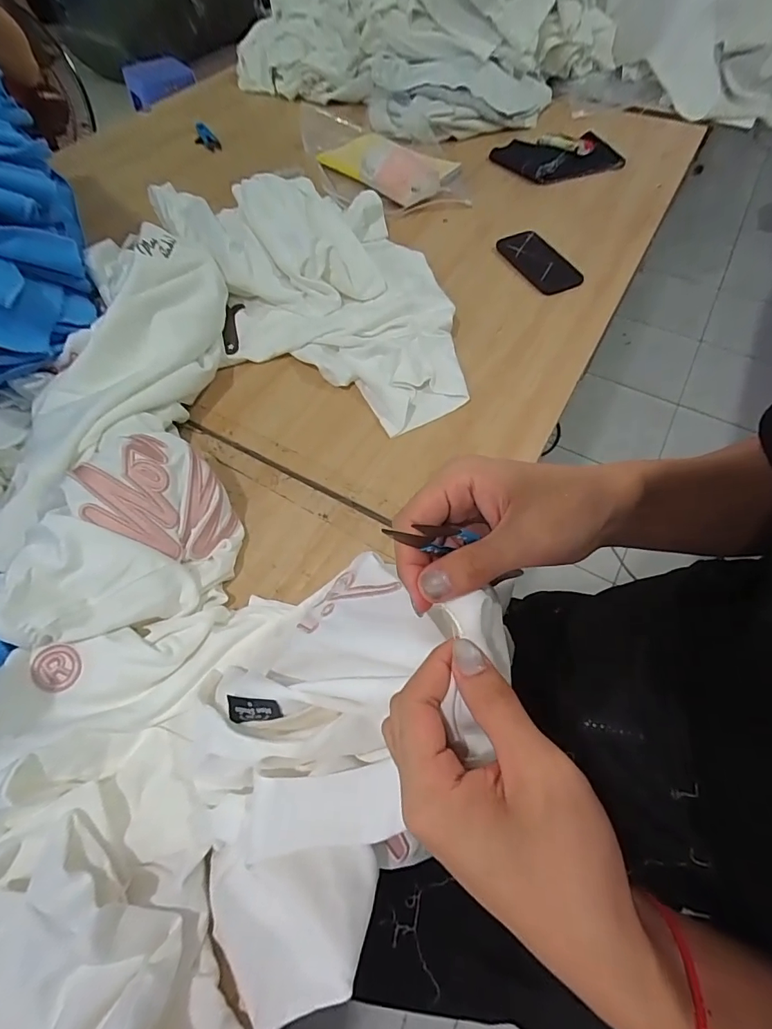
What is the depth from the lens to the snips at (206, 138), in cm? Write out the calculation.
Edge pixels: (196, 122), (219, 150)
Real size across the view: about 8.3 cm
Apparent size = sqrt((219 - 196)^2 + (150 - 122)^2) = 36 px
Focal length: about 450 px
Distance = focal length * real size / apparent size = 450 * 8.3 / 36 = 103.8 cm
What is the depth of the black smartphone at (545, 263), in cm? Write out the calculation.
Edge pixels: (508, 236), (569, 290)
Real size across the view: about 13.4 cm
Apparent size = sqrt((569 - 508)^2 + (290 - 236)^2) = 81 px
Distance = focal length * real size / apparent size = 450 * 13.4 / 81 = 74.4 cm
